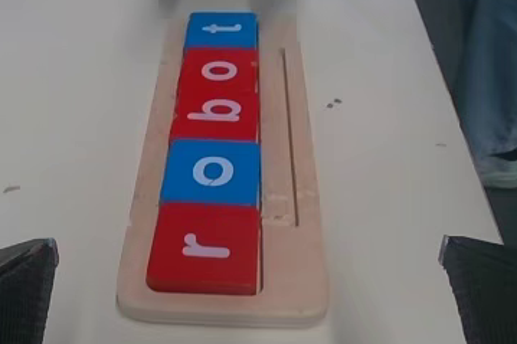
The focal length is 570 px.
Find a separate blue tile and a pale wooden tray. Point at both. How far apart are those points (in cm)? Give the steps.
Separate blue tile: at (206, 170), depth ≈ 19.0 cm
Pale wooden tray: at (293, 300), depth ≈ 16.0 cm
Gap in the image plane ≈ 4.5 cm
Depth gap = 19.0 − 16.0 = 3.0 cm
Total distance = √(gap in the image plane² + depth gap²) = √(4.5² + 3.0²) = 5.4 cm
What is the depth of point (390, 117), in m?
0.23
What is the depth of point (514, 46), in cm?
99.4
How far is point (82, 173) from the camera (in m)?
0.21
